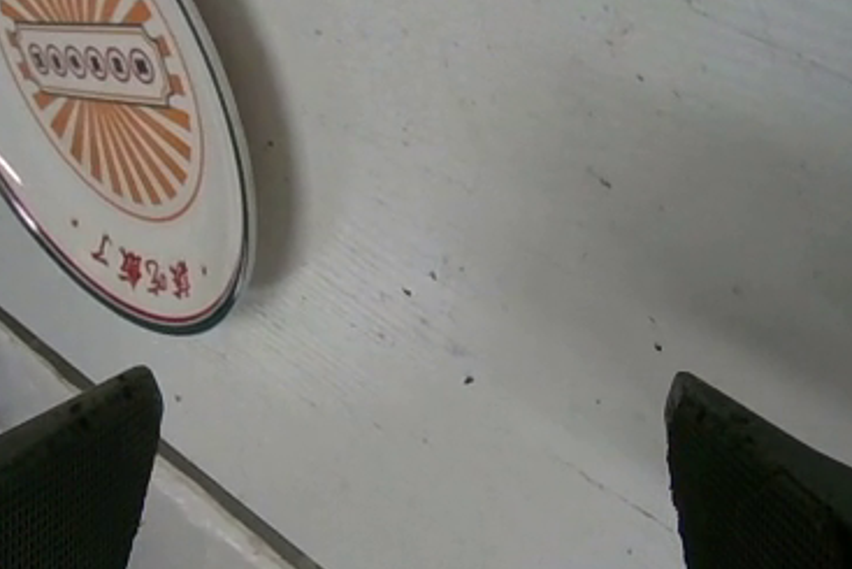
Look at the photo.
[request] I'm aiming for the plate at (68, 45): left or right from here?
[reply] Left
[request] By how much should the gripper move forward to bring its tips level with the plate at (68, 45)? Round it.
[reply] Approx. 17 cm
